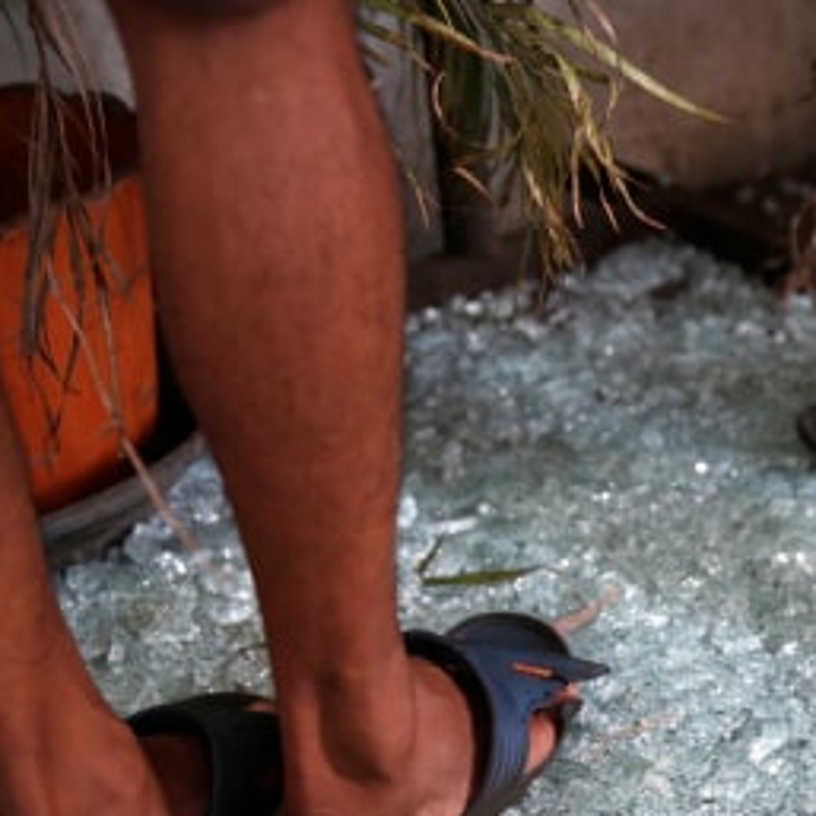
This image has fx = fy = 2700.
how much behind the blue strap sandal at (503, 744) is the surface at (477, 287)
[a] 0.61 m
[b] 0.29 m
a
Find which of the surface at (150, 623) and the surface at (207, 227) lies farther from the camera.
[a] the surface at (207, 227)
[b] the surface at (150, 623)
b
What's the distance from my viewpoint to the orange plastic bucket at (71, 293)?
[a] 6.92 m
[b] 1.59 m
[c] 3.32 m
b
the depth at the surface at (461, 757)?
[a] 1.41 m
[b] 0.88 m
a
